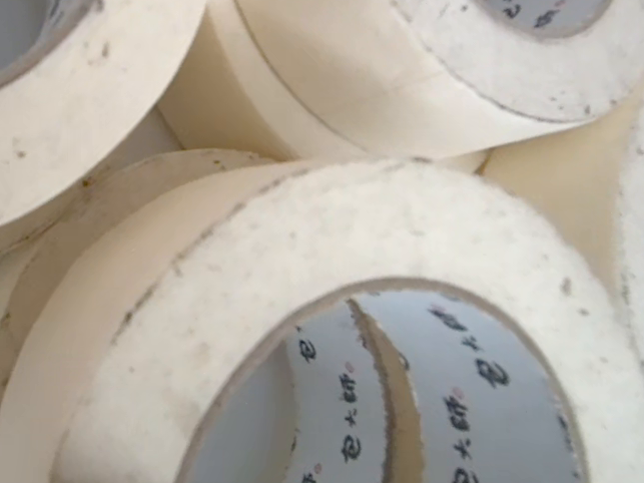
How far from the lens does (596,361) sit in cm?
14.0

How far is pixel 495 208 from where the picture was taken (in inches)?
4.97

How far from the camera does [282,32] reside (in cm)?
16.0

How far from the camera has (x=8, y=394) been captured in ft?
0.326

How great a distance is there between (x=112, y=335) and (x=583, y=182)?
138 mm

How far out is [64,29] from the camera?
0.335ft

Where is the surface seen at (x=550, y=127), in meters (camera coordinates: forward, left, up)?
(0.175, -0.047, 0.025)

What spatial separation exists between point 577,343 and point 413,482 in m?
0.043

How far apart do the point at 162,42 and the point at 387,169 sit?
0.041 meters

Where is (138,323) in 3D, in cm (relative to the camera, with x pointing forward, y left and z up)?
(8.4, 2.3, -1.0)

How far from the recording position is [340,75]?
16.2cm

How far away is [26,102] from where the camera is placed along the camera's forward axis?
9.6cm

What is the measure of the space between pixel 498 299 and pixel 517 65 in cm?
5.9

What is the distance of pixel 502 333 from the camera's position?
131mm

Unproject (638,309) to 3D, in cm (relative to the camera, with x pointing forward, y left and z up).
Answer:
(18.4, -6.5, -1.3)

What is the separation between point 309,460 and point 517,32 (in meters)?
0.103

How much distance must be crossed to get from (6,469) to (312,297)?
0.050 metres

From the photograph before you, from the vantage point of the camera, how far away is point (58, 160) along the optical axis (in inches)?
3.92
